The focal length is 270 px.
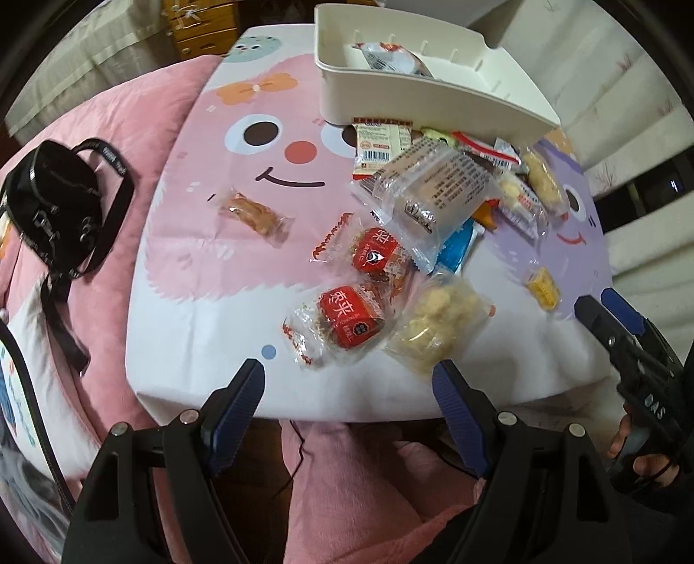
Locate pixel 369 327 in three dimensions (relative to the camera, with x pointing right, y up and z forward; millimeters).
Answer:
(18, -24, 197)

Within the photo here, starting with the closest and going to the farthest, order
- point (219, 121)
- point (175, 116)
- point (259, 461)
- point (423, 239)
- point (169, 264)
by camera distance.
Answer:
point (423, 239)
point (169, 264)
point (219, 121)
point (175, 116)
point (259, 461)

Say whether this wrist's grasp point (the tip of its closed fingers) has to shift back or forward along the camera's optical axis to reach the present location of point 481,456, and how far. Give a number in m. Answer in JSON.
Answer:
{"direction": "back", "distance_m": 0.070}

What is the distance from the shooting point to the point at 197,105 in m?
0.254

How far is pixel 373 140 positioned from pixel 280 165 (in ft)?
0.324

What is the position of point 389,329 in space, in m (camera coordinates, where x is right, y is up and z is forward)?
(0.037, -0.030, 0.225)

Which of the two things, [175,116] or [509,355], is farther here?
[175,116]

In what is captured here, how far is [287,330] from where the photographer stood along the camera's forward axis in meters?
0.213

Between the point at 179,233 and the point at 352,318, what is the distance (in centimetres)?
18.7

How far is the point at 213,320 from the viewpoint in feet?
0.692

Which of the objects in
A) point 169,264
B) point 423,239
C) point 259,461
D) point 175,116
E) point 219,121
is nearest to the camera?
point 423,239

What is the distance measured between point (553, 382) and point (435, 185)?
0.262m

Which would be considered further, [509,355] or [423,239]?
[509,355]

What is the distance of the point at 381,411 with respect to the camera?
212 mm

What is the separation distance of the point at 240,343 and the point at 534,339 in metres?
0.299

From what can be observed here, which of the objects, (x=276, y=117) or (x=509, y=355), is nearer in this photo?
(x=509, y=355)

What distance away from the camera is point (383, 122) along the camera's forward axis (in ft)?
0.820

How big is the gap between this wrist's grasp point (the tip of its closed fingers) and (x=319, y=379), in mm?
91

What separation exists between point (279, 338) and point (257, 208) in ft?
0.376

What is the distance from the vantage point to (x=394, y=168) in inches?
7.92

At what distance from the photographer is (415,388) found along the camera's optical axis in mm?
218

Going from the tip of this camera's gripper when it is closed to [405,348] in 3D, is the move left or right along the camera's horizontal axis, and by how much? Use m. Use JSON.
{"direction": "right", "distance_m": 0.052}

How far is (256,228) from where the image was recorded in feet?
0.719

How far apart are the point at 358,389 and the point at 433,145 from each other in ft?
0.728

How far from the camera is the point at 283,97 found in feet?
0.864

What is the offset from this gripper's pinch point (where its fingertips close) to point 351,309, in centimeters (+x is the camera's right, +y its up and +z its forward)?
(0.5, 2.4, 6.5)

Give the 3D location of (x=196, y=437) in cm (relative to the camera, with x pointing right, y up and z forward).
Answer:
(-4.6, -4.5, 6.5)
